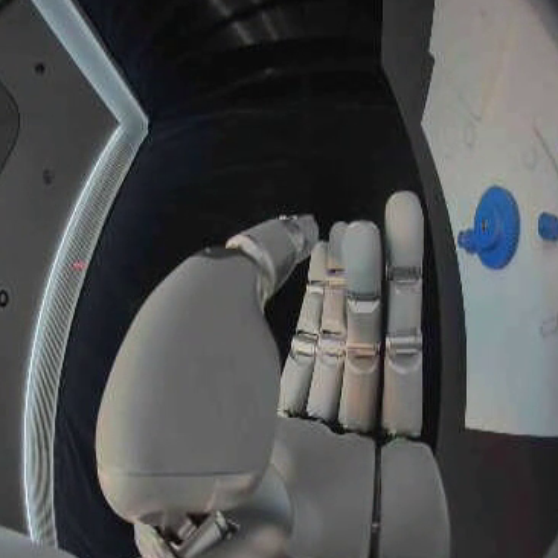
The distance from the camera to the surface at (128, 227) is 0.947 metres.
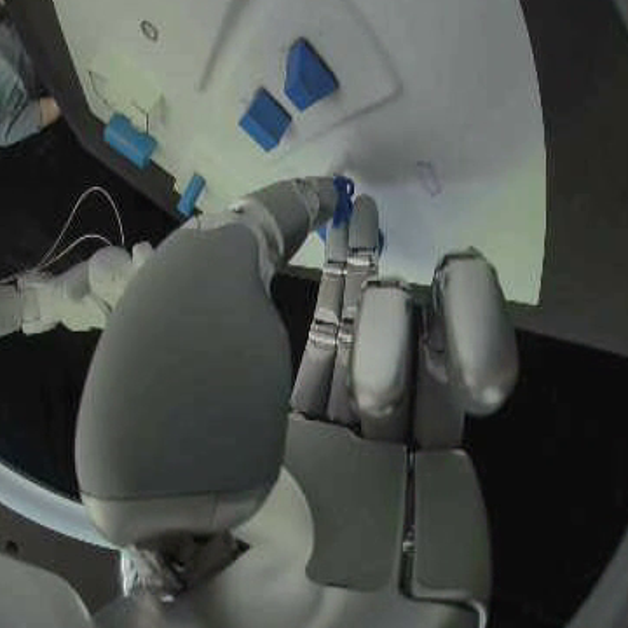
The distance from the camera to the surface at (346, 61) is 0.071 metres.
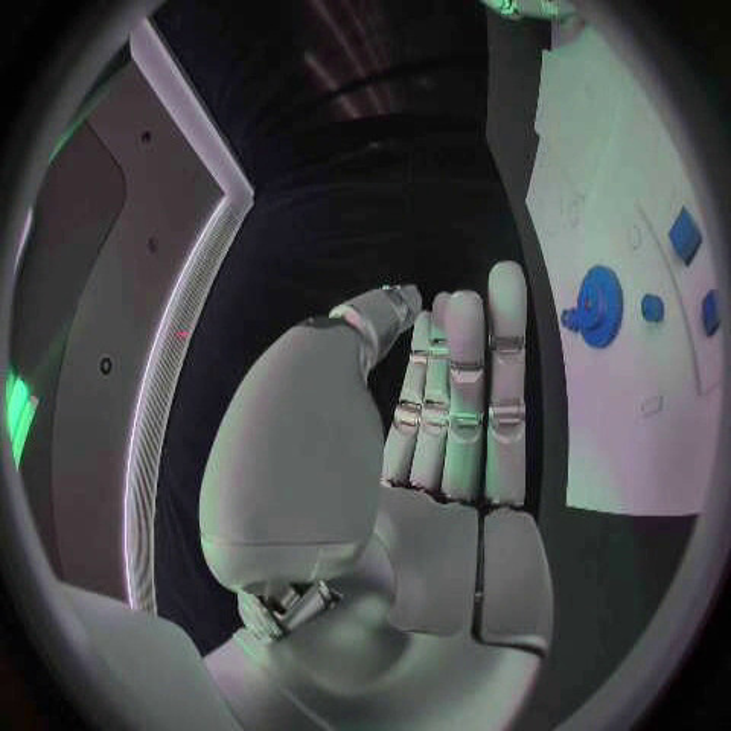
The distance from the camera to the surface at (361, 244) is 0.786 metres.
